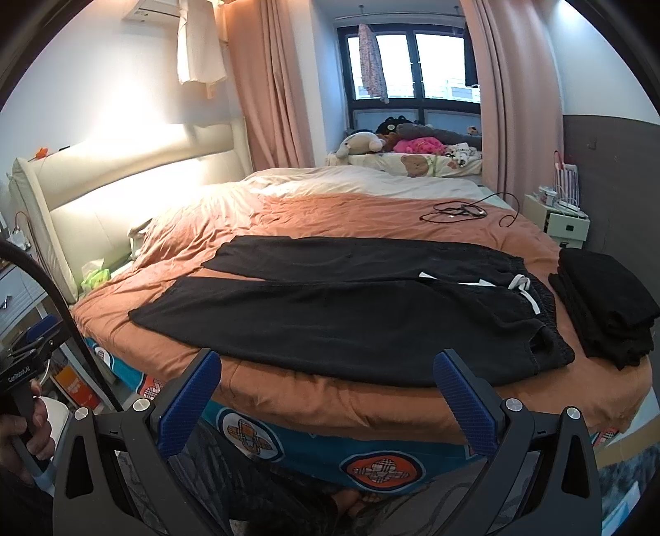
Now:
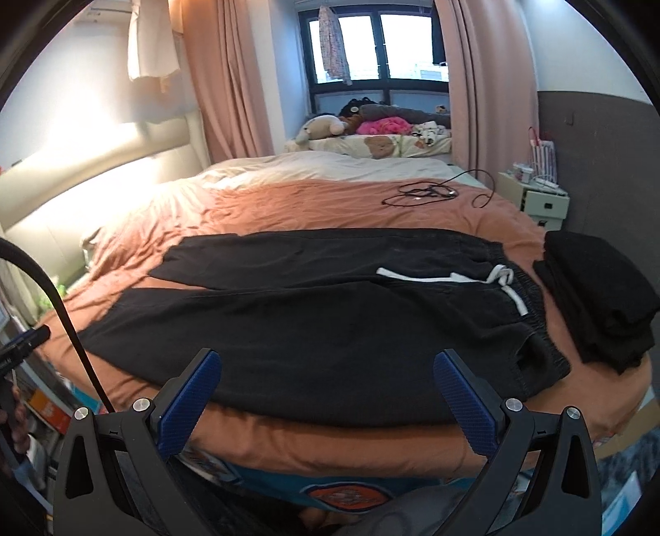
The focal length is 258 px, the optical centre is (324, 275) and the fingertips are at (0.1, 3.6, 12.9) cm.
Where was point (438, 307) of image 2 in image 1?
[470, 303]
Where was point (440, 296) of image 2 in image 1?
[471, 294]
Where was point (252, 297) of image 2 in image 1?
[314, 289]
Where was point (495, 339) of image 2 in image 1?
[514, 329]
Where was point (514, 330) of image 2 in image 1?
[528, 324]
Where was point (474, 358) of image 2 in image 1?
[497, 343]
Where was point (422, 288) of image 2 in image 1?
[457, 288]
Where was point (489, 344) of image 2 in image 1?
[509, 333]
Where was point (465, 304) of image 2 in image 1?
[491, 303]
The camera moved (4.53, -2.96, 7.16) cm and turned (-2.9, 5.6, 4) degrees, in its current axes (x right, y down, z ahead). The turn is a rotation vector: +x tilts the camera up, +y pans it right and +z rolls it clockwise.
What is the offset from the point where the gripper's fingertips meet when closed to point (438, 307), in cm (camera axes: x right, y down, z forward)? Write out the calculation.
In image 1: (470, 303)
Lens distortion: significant, but it mostly cancels in the depth
With the camera's turn undone = (470, 303) rotated by (2.9, -5.6, -4) degrees = (439, 280)
Parallax in y = 280 − 307 = -27 px
Pixels from centre = 280 − 275 = 5 px
Depth = (focal length × move down − pixels from centre × move ahead) ÷ parallax = (258 × (-2.96) − 5 × 7.16) ÷ (-27) = (-763.68 − 35.8) ÷ (-27) = -799.48 ÷ (-27) = 29.6 cm
Right of the camera ≈ 14.1 cm
Down from the camera ≈ 4.0 cm
From the fingertips = (right, down, depth) − fingertips = (14.1, 4.0, 29.6) − (0.1, 3.6, 12.9) = (14.0, 0.4, 16.7) cm
Would closing now pinch that exact spot? no
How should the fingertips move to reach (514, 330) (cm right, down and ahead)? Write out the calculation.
In image 1: (528, 324)
Lens distortion: too large to triangulate
Depth ≈ 23.0 cm
Right of the camera ≈ 21.7 cm
Down from the camera ≈ 6.3 cm
From the fingertips = (right, down, depth) − fingertips = (21.7, 6.3, 23.0) − (0.1, 3.6, 12.9) = (21.6, 2.7, 10.1) cm
Would closing now pinch that exact spot? no
